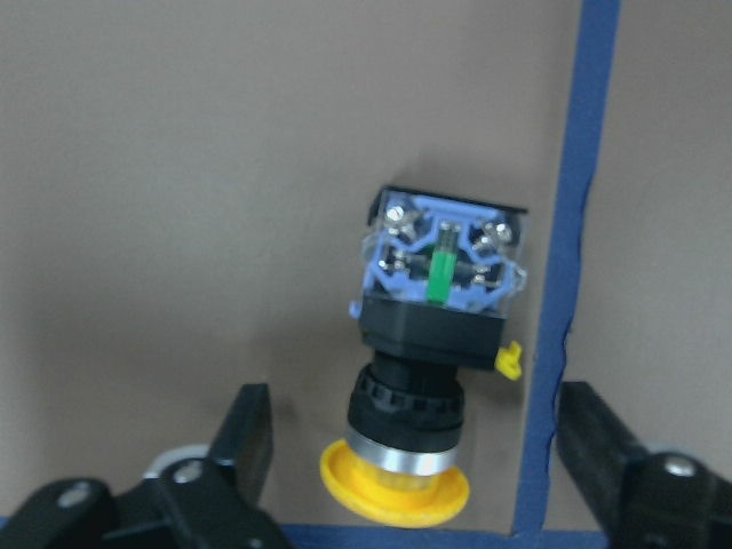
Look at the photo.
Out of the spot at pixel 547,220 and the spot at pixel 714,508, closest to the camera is the spot at pixel 714,508.
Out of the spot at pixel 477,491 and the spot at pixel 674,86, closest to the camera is the spot at pixel 674,86.
